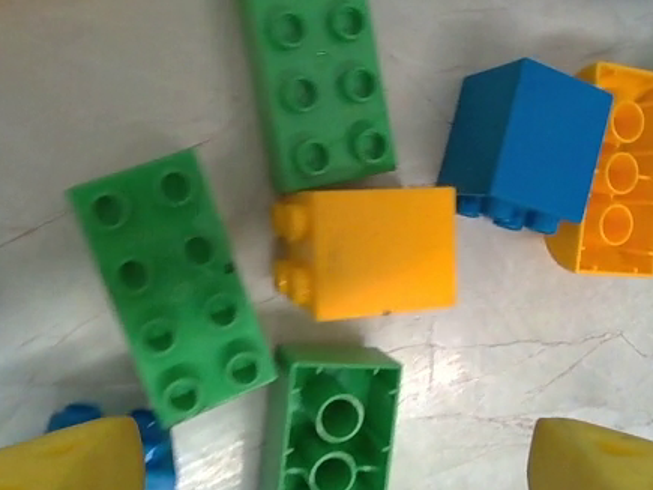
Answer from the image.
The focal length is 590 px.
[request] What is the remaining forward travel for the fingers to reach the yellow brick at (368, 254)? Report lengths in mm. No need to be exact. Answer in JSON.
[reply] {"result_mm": 60}
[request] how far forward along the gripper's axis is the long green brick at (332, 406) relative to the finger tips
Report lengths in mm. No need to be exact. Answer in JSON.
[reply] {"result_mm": 58}
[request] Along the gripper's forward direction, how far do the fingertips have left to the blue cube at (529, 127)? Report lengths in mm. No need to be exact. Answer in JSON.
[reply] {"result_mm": 86}
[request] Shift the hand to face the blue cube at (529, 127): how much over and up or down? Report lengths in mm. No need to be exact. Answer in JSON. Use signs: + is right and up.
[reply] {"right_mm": 53, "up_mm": 27}
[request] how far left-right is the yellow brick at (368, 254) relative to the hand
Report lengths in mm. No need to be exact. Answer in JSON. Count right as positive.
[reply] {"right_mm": 8}
